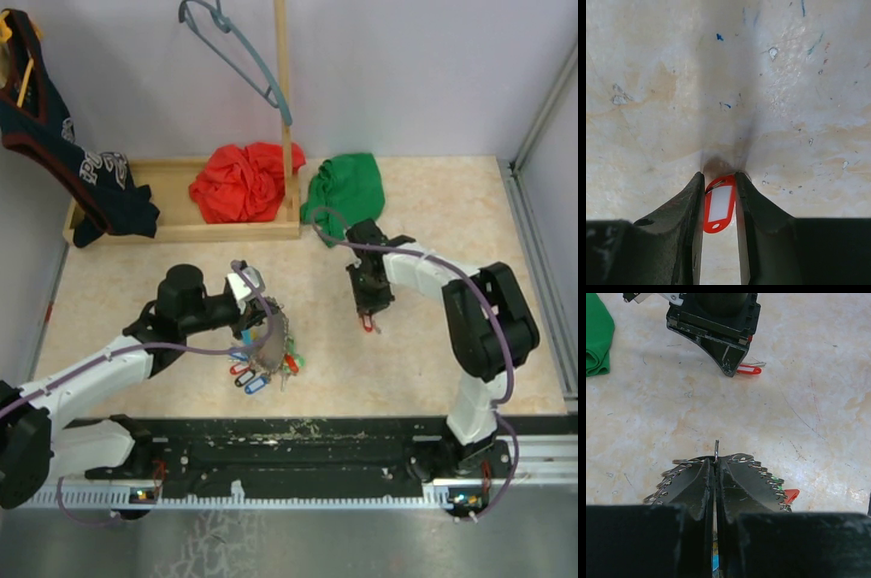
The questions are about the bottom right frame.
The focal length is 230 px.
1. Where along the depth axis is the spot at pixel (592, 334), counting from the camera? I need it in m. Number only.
0.362
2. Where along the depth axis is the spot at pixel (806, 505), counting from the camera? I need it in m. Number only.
0.280
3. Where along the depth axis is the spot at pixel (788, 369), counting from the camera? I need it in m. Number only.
0.359
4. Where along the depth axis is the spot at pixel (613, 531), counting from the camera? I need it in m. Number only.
0.031
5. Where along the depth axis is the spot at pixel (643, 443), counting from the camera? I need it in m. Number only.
0.309
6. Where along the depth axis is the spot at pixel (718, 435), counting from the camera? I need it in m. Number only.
0.315
